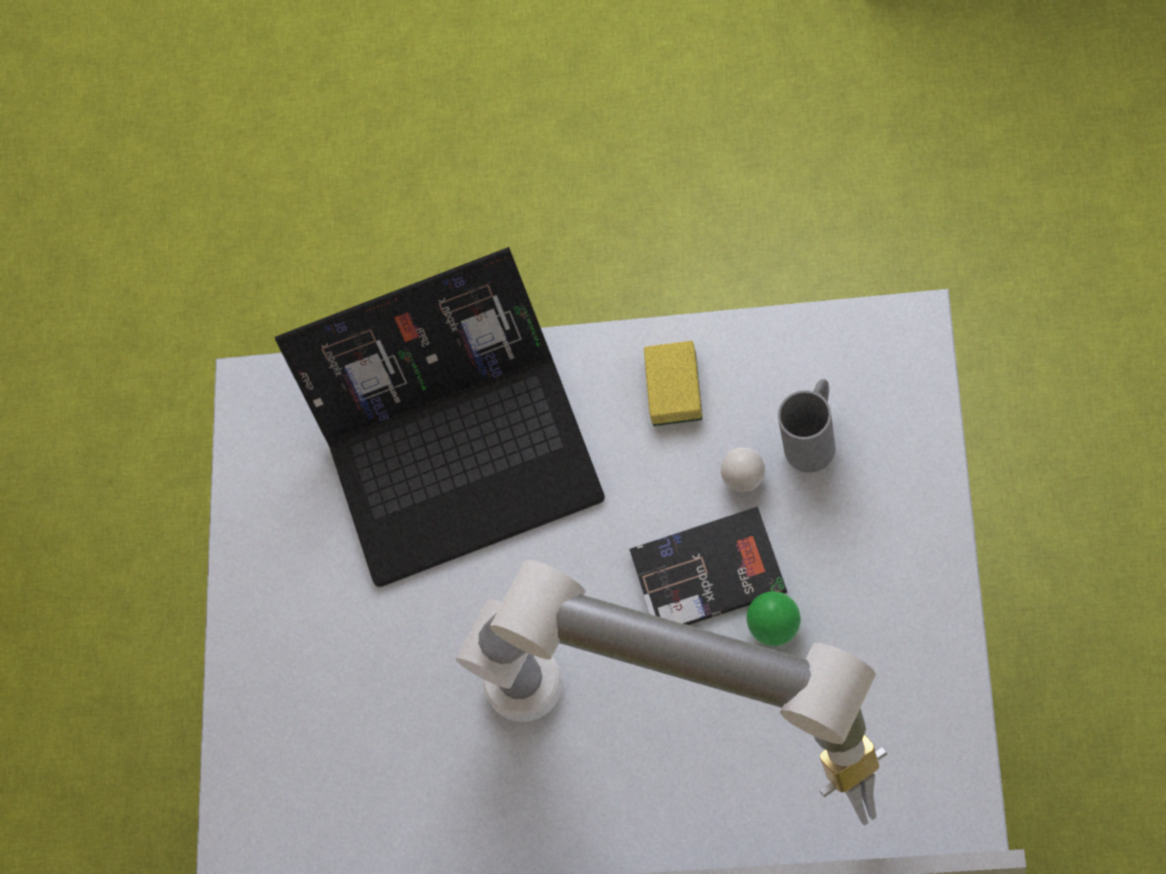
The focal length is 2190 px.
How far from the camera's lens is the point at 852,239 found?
3658 millimetres

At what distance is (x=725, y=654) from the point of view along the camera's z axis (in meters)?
2.265

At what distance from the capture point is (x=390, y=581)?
9.234 feet

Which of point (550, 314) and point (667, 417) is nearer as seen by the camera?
point (667, 417)

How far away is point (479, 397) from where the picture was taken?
2.892 meters

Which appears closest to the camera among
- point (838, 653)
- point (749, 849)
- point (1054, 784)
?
point (838, 653)

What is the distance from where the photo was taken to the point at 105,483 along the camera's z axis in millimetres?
3698

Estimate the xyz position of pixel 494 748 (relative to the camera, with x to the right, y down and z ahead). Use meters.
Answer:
(-0.110, 0.387, 2.718)

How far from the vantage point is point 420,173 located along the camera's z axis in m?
3.837

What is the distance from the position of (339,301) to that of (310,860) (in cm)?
130.8

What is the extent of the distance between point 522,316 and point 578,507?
25.9 centimetres

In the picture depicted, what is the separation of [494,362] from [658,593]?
38.4 cm

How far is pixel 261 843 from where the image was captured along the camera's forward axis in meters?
2.717

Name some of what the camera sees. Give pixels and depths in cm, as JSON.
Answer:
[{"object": "book", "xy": [708, 568], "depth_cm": 275.3}, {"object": "laptop", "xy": [443, 417], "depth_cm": 288.9}]

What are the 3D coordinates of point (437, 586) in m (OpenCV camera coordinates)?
(-0.187, 0.192, 2.813)

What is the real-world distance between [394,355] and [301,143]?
1.176 metres

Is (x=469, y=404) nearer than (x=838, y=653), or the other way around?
(x=838, y=653)

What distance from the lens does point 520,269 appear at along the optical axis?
373.3 centimetres
